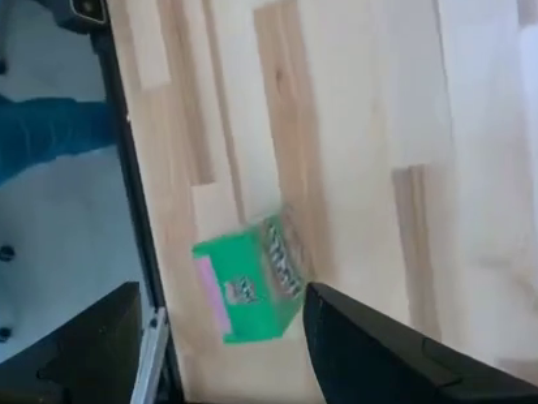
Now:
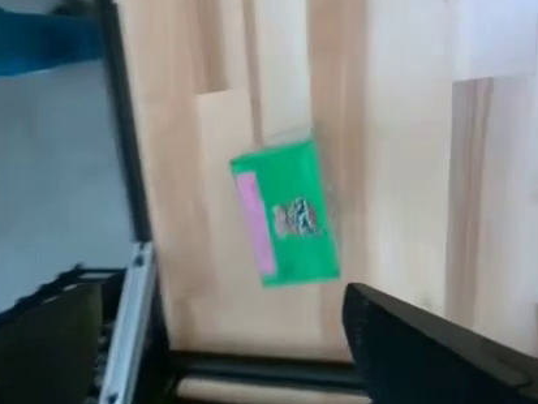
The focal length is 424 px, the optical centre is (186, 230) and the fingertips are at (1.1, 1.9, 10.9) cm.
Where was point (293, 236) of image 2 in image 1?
[241, 304]
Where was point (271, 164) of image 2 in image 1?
[222, 249]
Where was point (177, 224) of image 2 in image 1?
[183, 292]
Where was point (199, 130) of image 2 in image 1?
[195, 215]
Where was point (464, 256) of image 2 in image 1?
[425, 316]
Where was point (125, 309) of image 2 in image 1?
[141, 364]
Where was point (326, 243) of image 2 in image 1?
[267, 308]
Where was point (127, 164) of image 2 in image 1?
[142, 244]
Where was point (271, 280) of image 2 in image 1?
[231, 339]
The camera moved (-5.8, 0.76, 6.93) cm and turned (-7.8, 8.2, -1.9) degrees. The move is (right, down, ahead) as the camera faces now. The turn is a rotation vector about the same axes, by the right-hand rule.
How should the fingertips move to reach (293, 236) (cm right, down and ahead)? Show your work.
Match in image 1: (241, 304)
Lens distortion: small
Corrected for the turn = (241, 304) rotated by (7.8, -8.2, 1.9) degrees = (178, 246)
Disparity in x = 178 - 293 = -115 px
Pixels from centre = 178 - 186 = -8 px
Depth = (focal length * move right - pixels from centre * move ahead) / disparity = (424 * (-5.8) - (-8) * 6.93) / (-115) = (-2459.2 - (-55.44)) / (-115) = -2403.76 / (-115) = 20.9 cm
Right of the camera = (x - centre x) * depth / focal length = (293 - 186) * 20.9 / 424 = 5.3 cm
Down from the camera = (y - centre y) * depth / focal length = (236 - 230) * 20.9 / 424 = 0.3 cm
From the fingertips = (right, down, depth) - fingertips = (5.3, 0.3, 20.9) - (1.1, 1.9, 10.9) = (4.2, -1.6, 10.0) cm
Would the fingertips close on that exact spot? no
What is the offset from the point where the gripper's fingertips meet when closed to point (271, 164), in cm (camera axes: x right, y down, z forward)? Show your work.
Match in image 1: (222, 249)
Lens distortion: small
Corrected for the turn = (222, 249) rotated by (7.8, -8.2, 1.9) degrees = (161, 191)
Disparity in x = 161 - 271 = -110 px
Pixels from centre = 161 - 186 = -25 px
Depth = (focal length * move right - pixels from centre * move ahead) / disparity = (424 * (-5.8) - (-25) * 6.93) / (-110) = (-2459.2 - (-173.25)) / (-110) = -2285.95 / (-110) = 20.8 cm
Right of the camera = (x - centre x) * depth / focal length = (271 - 186) * 20.8 / 424 = 4.2 cm
Down from the camera = (y - centre y) * depth / focal length = (164 - 230) * 20.8 / 424 = -3.2 cm
From the fingertips = (right, down, depth) - fingertips = (4.2, -3.2, 20.8) - (1.1, 1.9, 10.9) = (3.1, -5.1, 9.9) cm
Would the fingertips close on that exact spot? no
